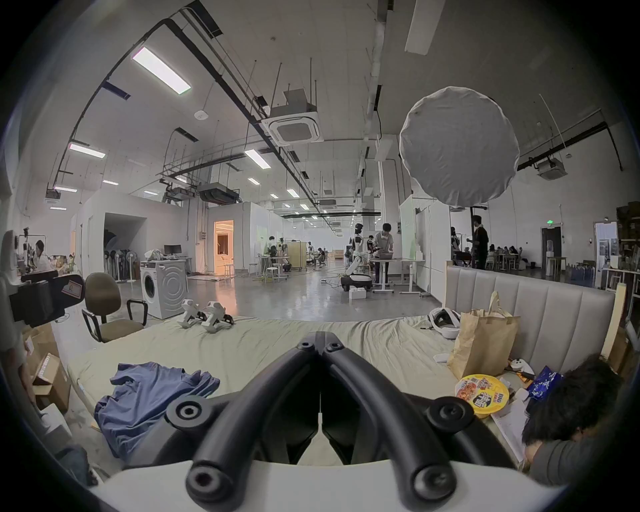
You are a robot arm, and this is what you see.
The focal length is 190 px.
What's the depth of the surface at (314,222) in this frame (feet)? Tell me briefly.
Measured from the camera, the surface at (314,222) is 25 ft away.
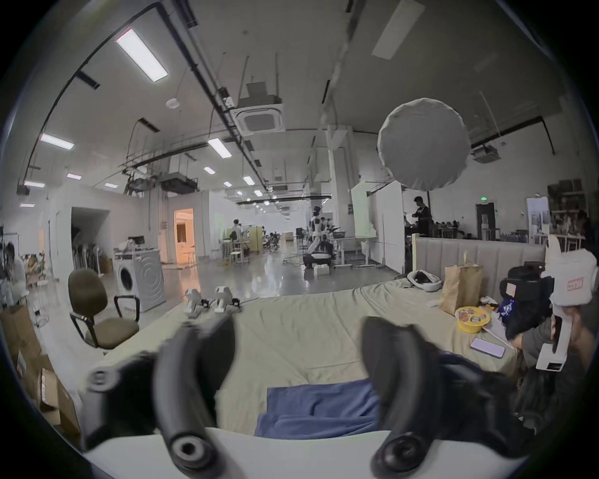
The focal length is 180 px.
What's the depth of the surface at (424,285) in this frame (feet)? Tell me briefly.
Measured from the camera, the surface at (424,285) is 3 ft away.
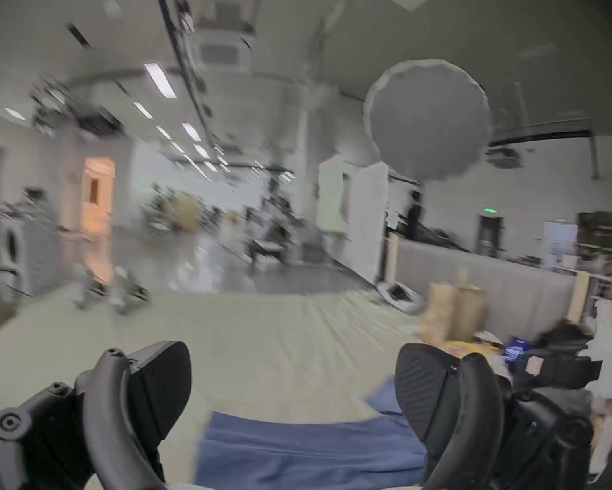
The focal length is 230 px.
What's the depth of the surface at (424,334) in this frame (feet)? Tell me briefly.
Measured from the camera, the surface at (424,334) is 3 ft away.
